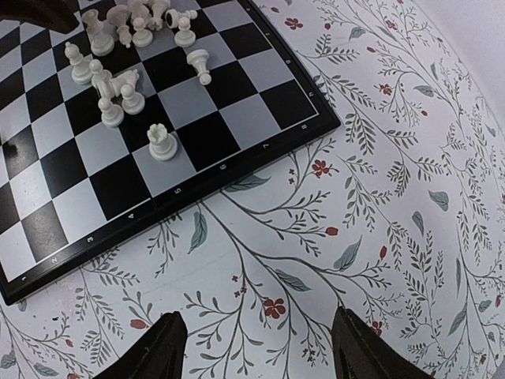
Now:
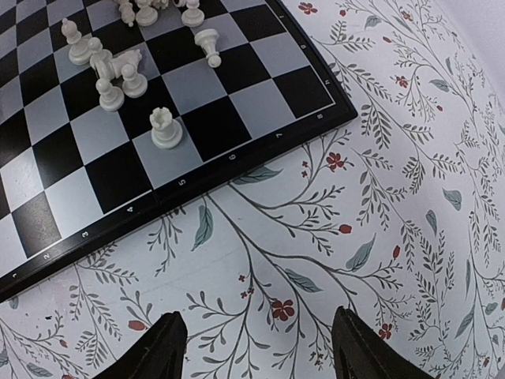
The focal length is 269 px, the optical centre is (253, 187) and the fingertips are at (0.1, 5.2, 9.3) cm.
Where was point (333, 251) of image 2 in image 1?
[320, 252]
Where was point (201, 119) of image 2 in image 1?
[194, 133]
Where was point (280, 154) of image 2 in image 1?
[268, 163]
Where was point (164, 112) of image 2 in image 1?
[160, 128]
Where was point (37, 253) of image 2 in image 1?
[45, 258]
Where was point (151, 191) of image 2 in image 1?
[150, 199]
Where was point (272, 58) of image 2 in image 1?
[259, 73]
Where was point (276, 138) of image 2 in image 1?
[263, 148]
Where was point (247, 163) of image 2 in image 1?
[237, 171]
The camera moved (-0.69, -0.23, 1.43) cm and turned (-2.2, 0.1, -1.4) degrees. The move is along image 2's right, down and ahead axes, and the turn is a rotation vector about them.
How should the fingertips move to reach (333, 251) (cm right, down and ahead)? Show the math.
In image 1: (320, 252)
Lens distortion: small
With the camera's turn undone = (320, 252) rotated by (2.2, -0.1, 1.4) degrees = (317, 243)
Parallax in x = 317 - 333 = -16 px
Pixels from centre = 317 - 253 = 64 px
Depth = (focal length * move right - pixels from centre * move ahead) / parallax = (269 * (-0.69) - 64 * 1.43) / (-16) = (-185.61 - 91.52) / (-16) = -277.13 / (-16) = 17.3 cm
Right of the camera ≈ 5.4 cm
Down from the camera ≈ 4.3 cm
From the fingertips = (right, down, depth) - fingertips = (5.4, 4.3, 17.3) - (0.1, 5.2, 9.3) = (5.3, -0.9, 8.0) cm
Is that point where the fingertips would close? no
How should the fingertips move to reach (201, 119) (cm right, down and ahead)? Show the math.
In image 1: (194, 133)
Lens distortion: small
With the camera's turn undone = (194, 133) rotated by (2.2, -0.1, 1.4) degrees = (194, 121)
Parallax in x = 194 - 201 = -7 px, too small to triangulate
Depth ≈ 15.2 cm
Right of the camera ≈ -3.0 cm
Down from the camera ≈ -4.0 cm
From the fingertips = (right, down, depth) - fingertips = (-3.0, -4.0, 15.2) - (0.1, 5.2, 9.3) = (-3.1, -9.2, 5.9) cm
Is that point where the fingertips would close? no
